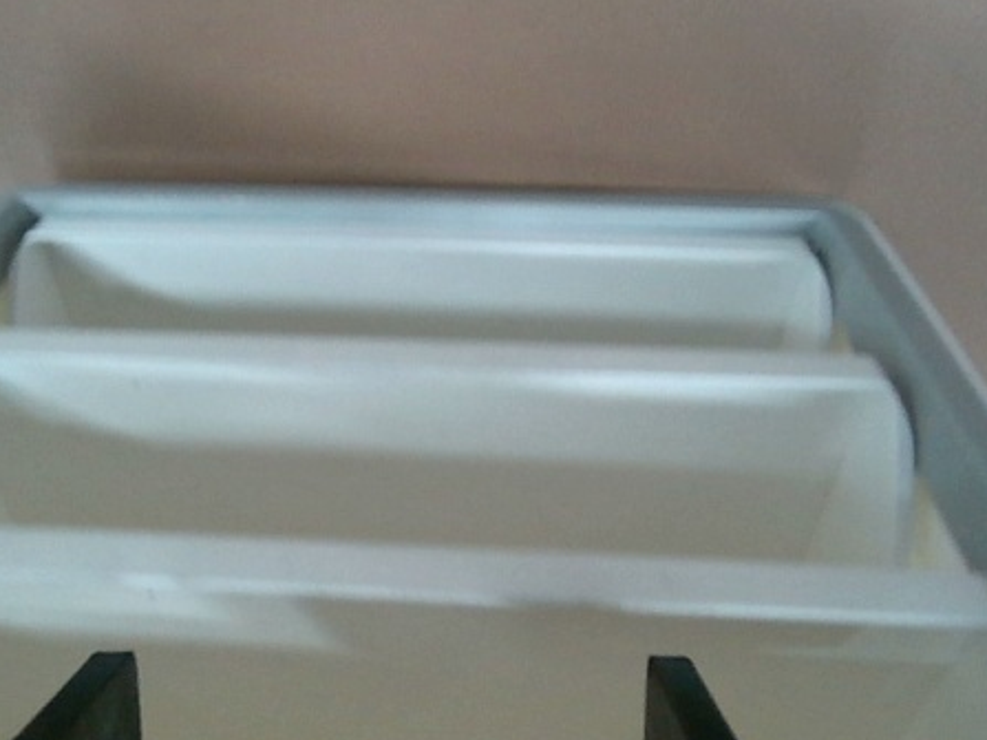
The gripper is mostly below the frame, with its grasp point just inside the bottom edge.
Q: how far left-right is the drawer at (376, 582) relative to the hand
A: Left 0.4cm
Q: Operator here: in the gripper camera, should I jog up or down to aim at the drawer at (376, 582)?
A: Up
